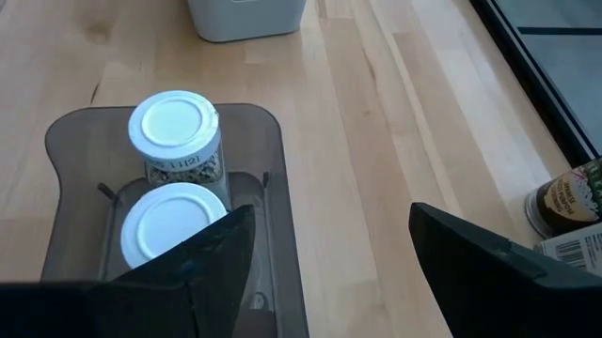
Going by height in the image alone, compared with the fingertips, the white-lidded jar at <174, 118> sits higher.
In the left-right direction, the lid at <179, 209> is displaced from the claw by 6.3 centimeters to the left.
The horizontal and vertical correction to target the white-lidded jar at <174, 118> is 7.5 centimeters to the left and 2.4 centimeters up.
